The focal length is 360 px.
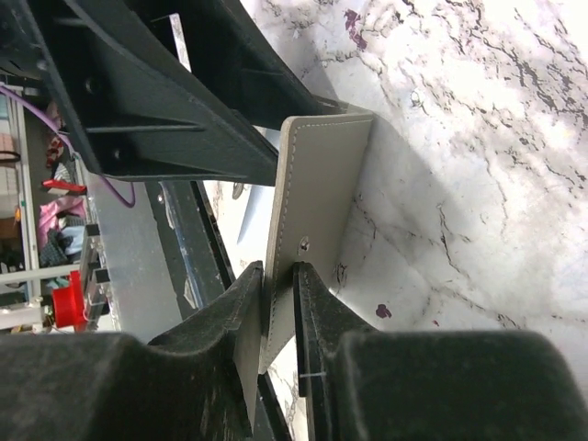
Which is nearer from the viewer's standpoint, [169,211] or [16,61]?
[16,61]

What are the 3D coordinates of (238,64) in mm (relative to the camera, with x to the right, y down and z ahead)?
(-29, -77, 175)

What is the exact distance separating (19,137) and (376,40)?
2.640 meters

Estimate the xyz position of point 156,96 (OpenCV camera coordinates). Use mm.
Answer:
(-55, -49, 140)

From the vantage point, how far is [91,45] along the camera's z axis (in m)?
0.135

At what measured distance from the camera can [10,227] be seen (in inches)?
79.63

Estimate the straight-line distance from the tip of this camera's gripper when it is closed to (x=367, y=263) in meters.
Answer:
0.061

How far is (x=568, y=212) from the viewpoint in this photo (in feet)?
0.391

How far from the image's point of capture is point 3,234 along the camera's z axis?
1.999 m

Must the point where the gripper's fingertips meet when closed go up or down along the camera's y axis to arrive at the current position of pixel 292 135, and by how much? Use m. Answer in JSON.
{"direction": "up", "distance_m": 0.049}

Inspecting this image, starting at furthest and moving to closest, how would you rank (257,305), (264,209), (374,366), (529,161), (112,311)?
(112,311), (264,209), (529,161), (257,305), (374,366)

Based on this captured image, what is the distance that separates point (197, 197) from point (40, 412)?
35.7 cm

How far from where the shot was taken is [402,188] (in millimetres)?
170

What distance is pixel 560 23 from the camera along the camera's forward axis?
0.380 feet

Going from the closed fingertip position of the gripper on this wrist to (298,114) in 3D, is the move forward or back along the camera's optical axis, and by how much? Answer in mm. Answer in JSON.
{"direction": "forward", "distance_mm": 30}

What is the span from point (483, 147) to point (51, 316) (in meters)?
1.145

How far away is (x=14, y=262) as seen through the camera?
77.06 inches

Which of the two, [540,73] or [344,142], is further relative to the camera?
[344,142]

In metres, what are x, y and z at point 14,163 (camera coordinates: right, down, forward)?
(-1.621, -0.344, 2.039)

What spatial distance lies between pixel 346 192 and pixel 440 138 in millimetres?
51

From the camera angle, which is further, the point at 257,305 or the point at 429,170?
the point at 429,170

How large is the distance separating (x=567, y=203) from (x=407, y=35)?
9.7cm

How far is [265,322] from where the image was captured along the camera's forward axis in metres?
0.141

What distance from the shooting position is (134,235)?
0.571m

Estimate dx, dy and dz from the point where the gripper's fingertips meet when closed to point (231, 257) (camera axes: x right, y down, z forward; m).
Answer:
(-0.051, 0.011, 0.166)

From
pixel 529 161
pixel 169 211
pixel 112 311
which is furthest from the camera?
pixel 112 311

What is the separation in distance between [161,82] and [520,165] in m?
0.134
